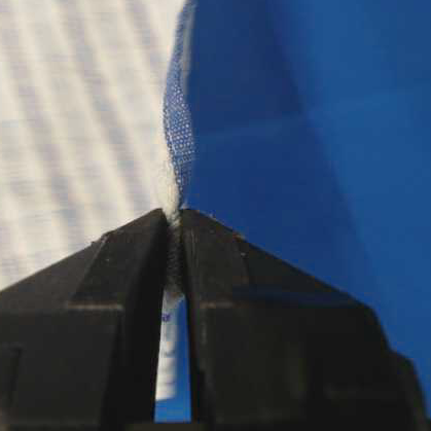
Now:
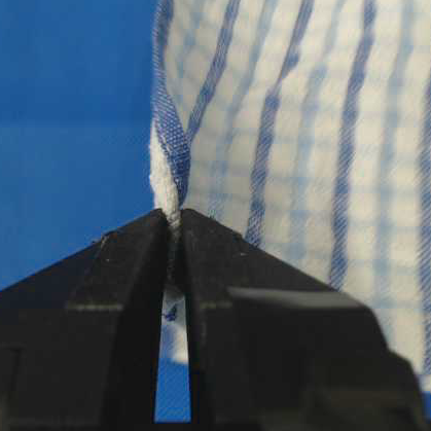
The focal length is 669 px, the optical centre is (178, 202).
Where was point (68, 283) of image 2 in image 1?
on the gripper
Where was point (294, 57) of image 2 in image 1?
out of view
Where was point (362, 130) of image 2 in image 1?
out of view
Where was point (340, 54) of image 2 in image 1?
out of view
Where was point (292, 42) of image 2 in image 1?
out of view
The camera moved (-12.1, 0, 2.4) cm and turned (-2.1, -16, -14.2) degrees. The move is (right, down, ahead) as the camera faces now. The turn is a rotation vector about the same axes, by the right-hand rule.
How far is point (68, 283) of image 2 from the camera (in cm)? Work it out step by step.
In image 1: it moves with the camera, so can't triangulate
Depth ≈ 9.7 cm
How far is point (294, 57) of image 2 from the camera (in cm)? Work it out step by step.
In image 1: out of view, so can't triangulate
Depth ≈ 23.9 cm
